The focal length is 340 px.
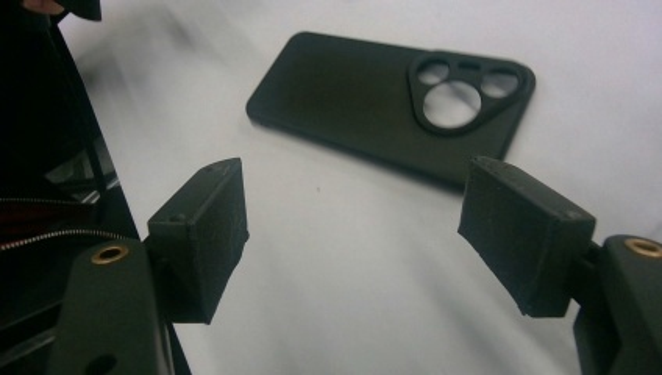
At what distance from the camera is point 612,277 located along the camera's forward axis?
62 mm

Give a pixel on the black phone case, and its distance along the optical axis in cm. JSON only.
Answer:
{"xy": [391, 102], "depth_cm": 19.0}

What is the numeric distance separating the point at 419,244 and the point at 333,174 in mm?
63

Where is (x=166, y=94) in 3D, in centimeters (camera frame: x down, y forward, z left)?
(-8.1, 28.9, 14.0)

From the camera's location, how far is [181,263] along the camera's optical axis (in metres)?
0.068

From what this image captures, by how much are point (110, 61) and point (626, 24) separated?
0.422m

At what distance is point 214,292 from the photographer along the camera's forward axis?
79mm

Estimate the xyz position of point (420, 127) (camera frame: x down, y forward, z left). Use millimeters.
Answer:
(-32, 177, -48)

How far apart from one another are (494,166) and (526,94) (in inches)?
3.88

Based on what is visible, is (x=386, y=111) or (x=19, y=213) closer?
(x=386, y=111)

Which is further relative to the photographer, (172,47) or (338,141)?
(172,47)

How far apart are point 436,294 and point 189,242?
0.119 meters

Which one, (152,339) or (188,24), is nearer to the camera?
(152,339)

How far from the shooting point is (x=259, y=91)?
234mm

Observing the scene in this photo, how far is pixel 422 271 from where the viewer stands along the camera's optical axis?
0.157 meters

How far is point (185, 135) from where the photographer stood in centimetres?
25.8

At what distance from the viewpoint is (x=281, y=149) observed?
0.217 m

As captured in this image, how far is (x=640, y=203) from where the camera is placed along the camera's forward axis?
0.137 metres
